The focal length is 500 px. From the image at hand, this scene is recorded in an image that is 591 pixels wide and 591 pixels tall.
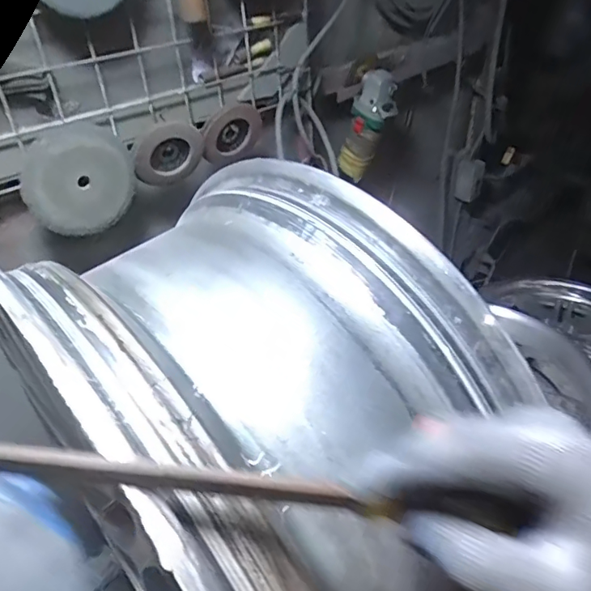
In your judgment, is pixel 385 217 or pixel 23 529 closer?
pixel 23 529

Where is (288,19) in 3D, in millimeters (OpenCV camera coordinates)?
(-9, -373, 678)

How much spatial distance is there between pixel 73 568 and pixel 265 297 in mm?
184

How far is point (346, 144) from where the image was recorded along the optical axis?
902 millimetres

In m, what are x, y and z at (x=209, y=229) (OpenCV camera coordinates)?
(-0.069, -0.052, 0.400)

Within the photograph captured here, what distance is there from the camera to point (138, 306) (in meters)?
0.33

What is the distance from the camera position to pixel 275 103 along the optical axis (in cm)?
71.2

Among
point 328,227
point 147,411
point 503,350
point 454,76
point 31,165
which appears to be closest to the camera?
point 147,411

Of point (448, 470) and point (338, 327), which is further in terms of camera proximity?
point (338, 327)

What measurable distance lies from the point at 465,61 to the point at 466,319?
85.9 centimetres

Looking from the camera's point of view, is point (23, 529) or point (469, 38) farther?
point (469, 38)

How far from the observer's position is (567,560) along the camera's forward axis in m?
0.20

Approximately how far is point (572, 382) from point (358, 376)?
0.84 meters

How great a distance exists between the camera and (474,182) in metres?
1.19

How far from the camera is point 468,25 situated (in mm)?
952

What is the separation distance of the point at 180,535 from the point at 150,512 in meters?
0.02

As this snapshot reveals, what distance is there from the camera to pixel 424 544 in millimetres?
216

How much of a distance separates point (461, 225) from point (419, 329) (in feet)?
3.43

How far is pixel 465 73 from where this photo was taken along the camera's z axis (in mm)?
1024

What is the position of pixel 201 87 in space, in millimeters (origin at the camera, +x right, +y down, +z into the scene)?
(-119, -266, 640)

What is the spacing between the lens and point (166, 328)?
1.012 ft

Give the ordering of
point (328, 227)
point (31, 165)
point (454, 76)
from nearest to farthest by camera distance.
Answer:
point (328, 227) < point (31, 165) < point (454, 76)
